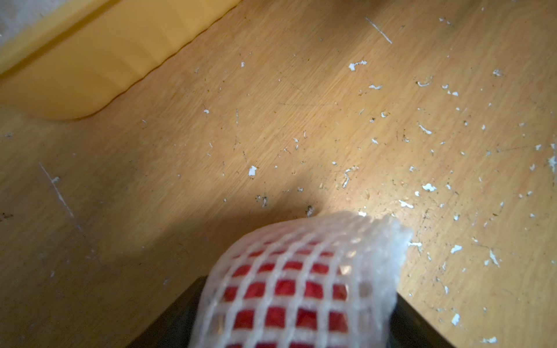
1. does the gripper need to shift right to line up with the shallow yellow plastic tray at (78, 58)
No
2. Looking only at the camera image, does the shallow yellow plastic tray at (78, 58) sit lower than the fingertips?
No.
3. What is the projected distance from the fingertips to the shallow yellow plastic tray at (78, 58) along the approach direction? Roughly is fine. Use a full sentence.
Counting only the direction the gripper points, the shallow yellow plastic tray at (78, 58) is ahead of the jaw tips by 6 centimetres.
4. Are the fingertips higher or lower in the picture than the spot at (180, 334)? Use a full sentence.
The fingertips are higher in the picture.
